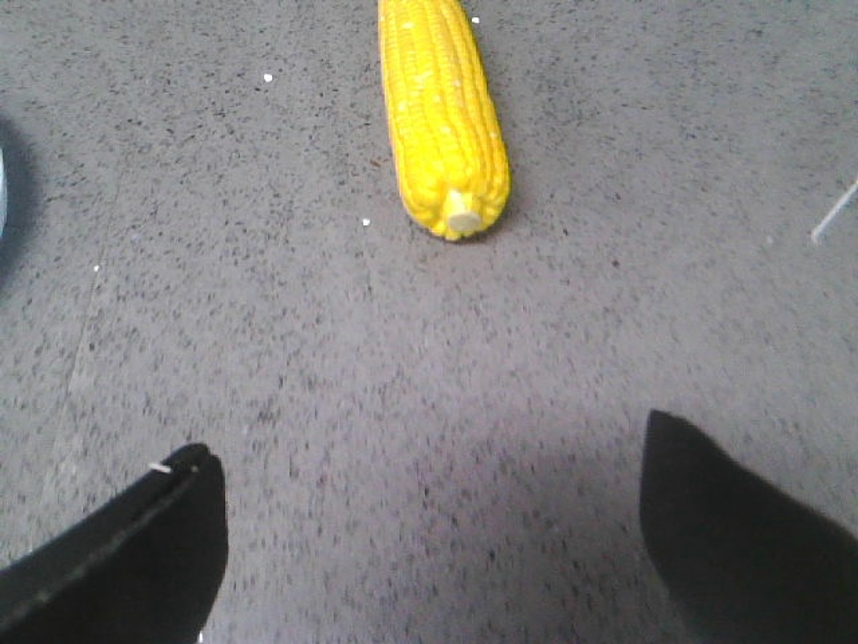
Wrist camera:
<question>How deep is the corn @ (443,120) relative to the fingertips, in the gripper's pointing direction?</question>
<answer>That'd be 19.6 centimetres.</answer>
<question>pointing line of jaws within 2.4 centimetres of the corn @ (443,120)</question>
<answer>No.</answer>
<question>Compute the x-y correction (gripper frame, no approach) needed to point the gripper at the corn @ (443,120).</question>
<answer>It's 0.3 centimetres to the right and 4.6 centimetres up in the gripper's frame.</answer>
